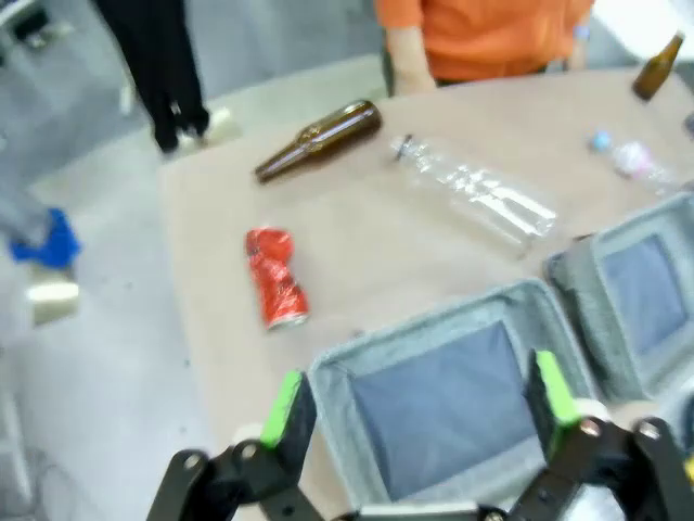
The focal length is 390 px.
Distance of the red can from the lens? around 0.44 m
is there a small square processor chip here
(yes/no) no
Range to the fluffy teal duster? not visible
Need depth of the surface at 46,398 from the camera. around 1.21 m
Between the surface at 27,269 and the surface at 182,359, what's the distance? around 0.96 m
